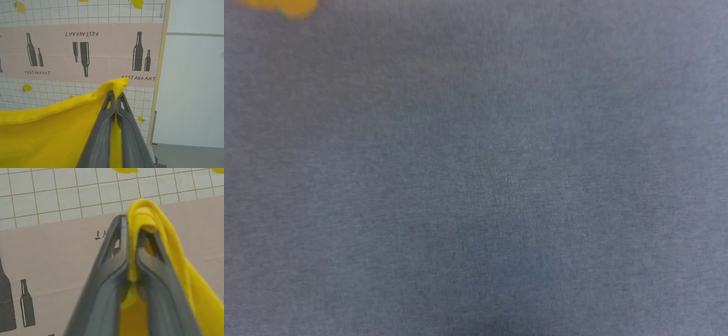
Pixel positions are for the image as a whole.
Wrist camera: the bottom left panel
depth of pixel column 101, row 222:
0.627m
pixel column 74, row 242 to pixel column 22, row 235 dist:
0.120m
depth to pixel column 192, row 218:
0.648m
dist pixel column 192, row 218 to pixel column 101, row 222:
0.226m
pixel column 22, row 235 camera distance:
0.617m
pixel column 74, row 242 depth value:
0.629m
